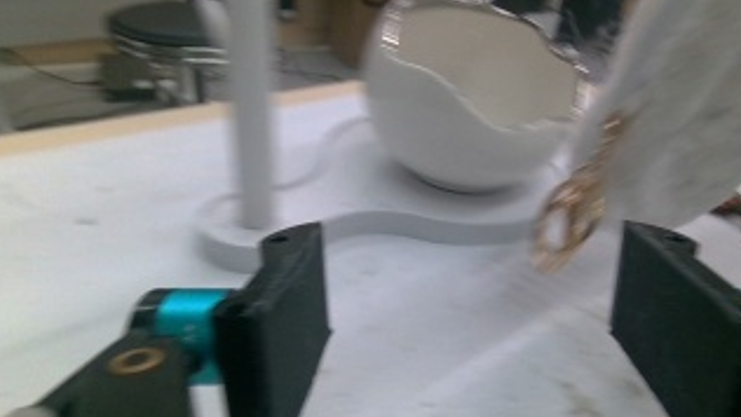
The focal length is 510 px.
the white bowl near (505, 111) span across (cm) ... 12
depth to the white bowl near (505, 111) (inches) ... 14
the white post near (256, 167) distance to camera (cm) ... 25
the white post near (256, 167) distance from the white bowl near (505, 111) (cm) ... 18
